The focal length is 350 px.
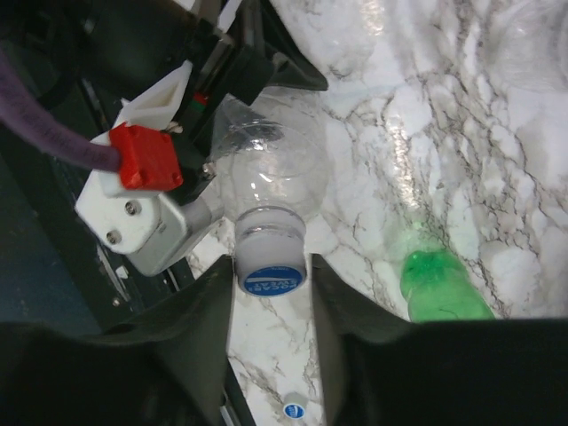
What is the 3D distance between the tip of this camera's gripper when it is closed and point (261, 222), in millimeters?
18

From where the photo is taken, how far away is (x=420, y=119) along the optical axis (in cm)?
29.9

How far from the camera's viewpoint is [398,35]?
27.7 cm

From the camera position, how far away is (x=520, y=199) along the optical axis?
0.312 metres

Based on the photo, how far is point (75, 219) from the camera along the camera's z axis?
15.45 inches

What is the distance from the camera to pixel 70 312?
453 millimetres

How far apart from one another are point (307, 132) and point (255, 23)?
5.4 centimetres

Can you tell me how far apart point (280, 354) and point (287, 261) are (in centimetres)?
33.4

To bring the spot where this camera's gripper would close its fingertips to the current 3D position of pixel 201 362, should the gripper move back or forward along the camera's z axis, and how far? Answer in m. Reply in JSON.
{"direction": "back", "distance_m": 0.061}

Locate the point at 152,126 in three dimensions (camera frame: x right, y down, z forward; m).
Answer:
(-0.049, -0.032, 0.127)

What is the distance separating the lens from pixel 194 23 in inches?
5.73

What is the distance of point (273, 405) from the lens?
1.526ft

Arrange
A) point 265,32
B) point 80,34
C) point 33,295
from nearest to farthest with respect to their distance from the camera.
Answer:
point 80,34 → point 265,32 → point 33,295

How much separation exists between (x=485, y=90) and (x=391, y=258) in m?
0.173

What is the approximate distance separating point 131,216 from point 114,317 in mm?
379

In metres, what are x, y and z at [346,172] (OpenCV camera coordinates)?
(0.056, -0.040, 0.327)

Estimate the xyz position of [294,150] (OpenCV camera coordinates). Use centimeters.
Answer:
(0.3, -2.9, 15.6)

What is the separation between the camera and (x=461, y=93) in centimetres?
28.6

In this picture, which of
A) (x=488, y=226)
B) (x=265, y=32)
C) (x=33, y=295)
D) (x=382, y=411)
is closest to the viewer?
(x=382, y=411)

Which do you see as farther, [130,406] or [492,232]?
[492,232]

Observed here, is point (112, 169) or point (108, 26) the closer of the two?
point (112, 169)

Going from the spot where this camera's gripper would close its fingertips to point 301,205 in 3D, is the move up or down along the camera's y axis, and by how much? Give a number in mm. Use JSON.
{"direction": "up", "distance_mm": 24}

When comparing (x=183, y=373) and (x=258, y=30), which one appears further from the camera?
(x=258, y=30)

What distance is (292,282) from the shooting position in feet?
0.461

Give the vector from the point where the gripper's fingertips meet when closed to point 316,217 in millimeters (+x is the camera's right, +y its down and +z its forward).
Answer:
(36, -17, 201)

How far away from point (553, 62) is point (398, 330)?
0.307 metres

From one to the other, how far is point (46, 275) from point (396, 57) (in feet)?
1.535
